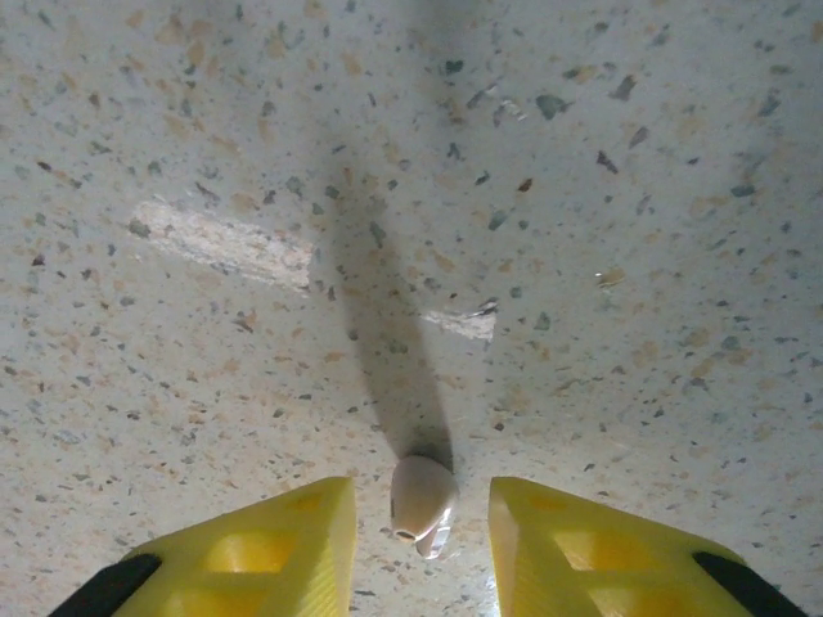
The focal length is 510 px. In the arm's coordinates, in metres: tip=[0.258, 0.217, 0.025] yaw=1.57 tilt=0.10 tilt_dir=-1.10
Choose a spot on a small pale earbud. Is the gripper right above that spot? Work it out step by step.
Small pale earbud: at (425, 487)
Spot straight below the gripper: (424, 458)
Error right in the image ~ 0.001 m
Error up in the image ~ -0.005 m
Image right, in the arm's axes = (cos(yaw), sin(yaw)) = (cos(1.57), sin(1.57)) = (0.001, 1.000)
Image up, in the arm's axes = (-sin(yaw), cos(yaw)) = (-1.000, 0.001)
Move = error right * image right + error up * image up = 0.001 * (0.001, 1.000) + (-0.005) * (-1.000, 0.001) = (0.005, 0.001) m
New position = tip + move = (0.258, 0.217) + (0.005, 0.001) = (0.263, 0.218) m
Distance to move = sqrt(0.005**2 + 0.001**2) = 0.005 m
Lined up (within 0.02 m)? 0.005 < 0.02, so yes
